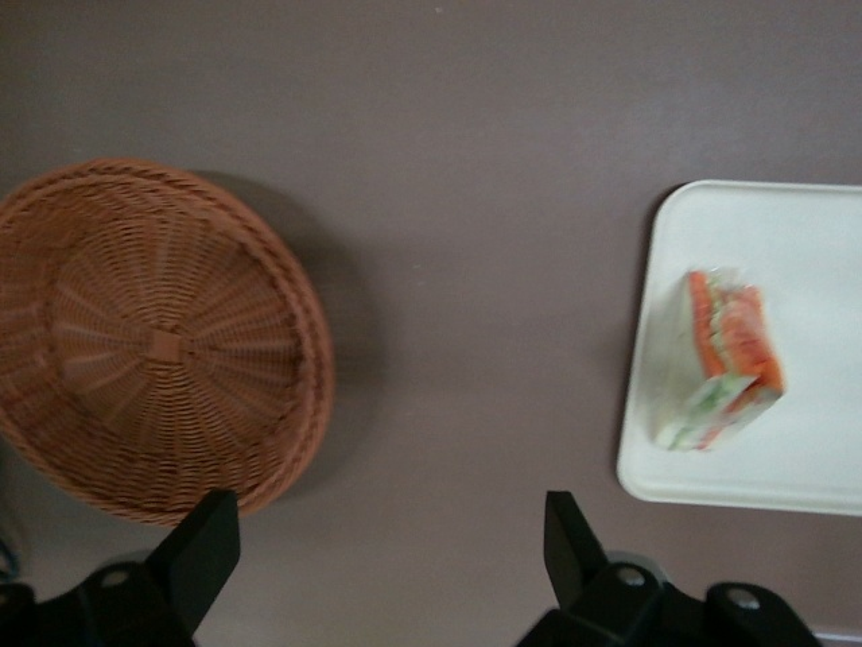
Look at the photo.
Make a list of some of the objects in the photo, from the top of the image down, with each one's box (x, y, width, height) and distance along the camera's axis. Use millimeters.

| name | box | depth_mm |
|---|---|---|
| brown wicker basket | [0, 159, 334, 365] | 436 |
| white tray | [618, 181, 244, 334] | 390 |
| wrapped sandwich | [656, 270, 129, 180] | 348 |

